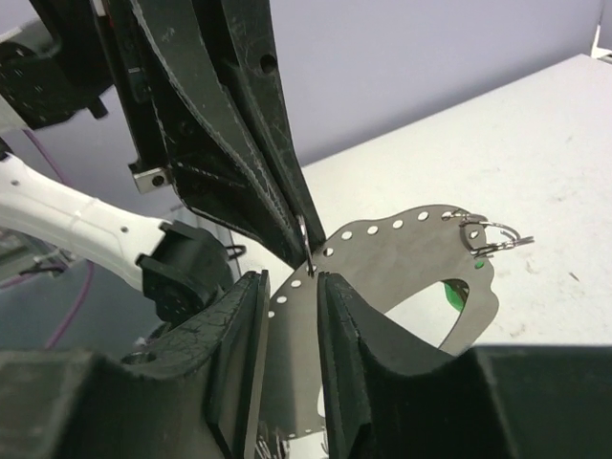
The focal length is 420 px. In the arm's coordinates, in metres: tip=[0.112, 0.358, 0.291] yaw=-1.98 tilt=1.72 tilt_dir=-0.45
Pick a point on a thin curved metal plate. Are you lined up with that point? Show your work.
Thin curved metal plate: pixel (395, 263)
Where the gripper would land if it went straight down: below the picture
Gap right in the picture ~ 0.037 m
Gap up in the picture ~ 0.013 m
Picture right, in the arm's axes = (cos(yaw), sin(yaw)) = (cos(-1.98), sin(-1.98)) = (-0.398, -0.917)
Picture up, in the arm's axes = (-sin(yaw), cos(yaw)) = (0.917, -0.398)
Move = gap right * picture right + gap up * picture up = 0.037 * (-0.398, -0.917) + 0.013 * (0.917, -0.398) = (-0.003, -0.039) m
New position = tip + move = (0.112, 0.358) + (-0.003, -0.039) = (0.109, 0.319) m
Distance to move = sqrt((-0.003)**2 + (-0.039)**2) = 0.039 m
Lined up (within 0.02 m)? 0.039 >= 0.02, so no
